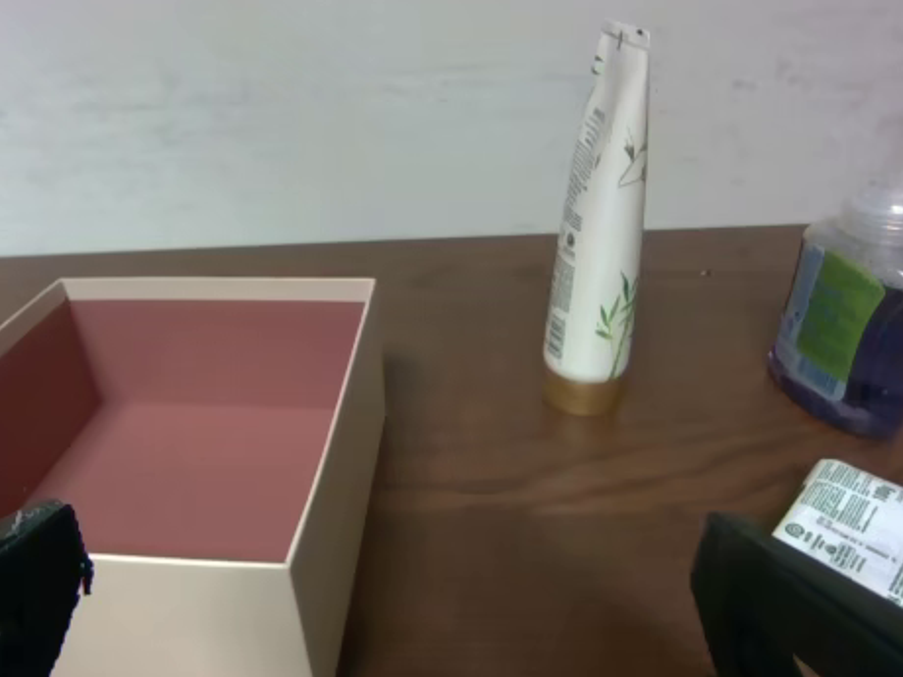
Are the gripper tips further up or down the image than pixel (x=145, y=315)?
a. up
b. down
b
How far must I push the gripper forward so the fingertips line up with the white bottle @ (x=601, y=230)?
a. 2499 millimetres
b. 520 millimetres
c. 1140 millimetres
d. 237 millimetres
d
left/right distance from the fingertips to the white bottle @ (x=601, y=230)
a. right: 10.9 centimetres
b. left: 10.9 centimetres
a
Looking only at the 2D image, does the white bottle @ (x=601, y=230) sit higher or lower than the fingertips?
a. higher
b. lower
a
